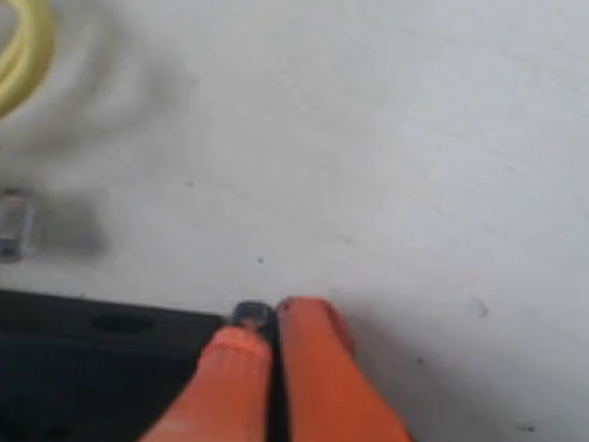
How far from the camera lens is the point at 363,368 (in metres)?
0.131

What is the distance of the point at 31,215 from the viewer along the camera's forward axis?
0.404 feet

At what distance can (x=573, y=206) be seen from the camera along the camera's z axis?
4.96 inches

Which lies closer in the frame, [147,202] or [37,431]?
[37,431]

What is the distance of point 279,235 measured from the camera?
5.10 inches

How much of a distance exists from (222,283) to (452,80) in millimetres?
55

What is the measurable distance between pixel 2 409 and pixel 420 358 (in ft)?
0.226

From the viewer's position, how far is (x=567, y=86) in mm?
124

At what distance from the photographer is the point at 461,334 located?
0.424 ft

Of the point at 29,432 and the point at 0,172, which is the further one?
the point at 0,172

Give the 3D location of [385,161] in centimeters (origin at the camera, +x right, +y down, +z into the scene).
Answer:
(1.6, -1.1, 12.7)

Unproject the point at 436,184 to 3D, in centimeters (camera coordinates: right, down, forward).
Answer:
(2.5, -0.6, 12.7)

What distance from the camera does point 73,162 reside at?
0.429 ft

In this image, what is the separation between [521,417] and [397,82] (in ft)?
0.205

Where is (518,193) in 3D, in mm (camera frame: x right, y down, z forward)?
(39, -5, 126)

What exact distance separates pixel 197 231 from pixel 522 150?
5.9 centimetres

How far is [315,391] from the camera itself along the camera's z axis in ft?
0.292

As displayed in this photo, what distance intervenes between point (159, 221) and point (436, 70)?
0.056 meters

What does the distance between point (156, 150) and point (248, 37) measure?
0.026 meters

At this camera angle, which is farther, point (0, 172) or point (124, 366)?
point (0, 172)

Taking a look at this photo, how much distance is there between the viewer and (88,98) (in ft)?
0.424
